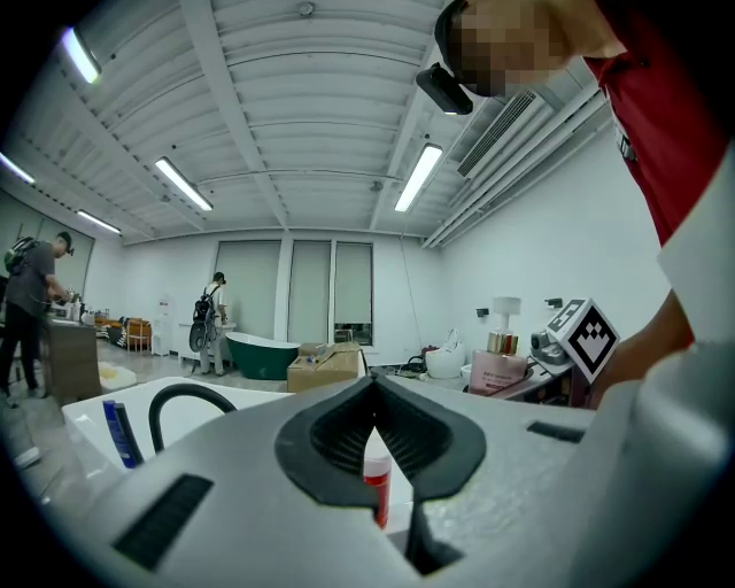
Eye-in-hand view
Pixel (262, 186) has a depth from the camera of 2.0 m.
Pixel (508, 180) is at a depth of 1.6 m.
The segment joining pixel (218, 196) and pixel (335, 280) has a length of 2.7 m.
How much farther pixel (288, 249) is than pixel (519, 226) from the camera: 1.5 m.
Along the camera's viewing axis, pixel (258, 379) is 2.2 m out.
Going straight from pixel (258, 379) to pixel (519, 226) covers 4.4 m.
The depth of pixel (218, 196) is 2.2 m.
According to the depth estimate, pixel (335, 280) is 3.5 m from the camera.
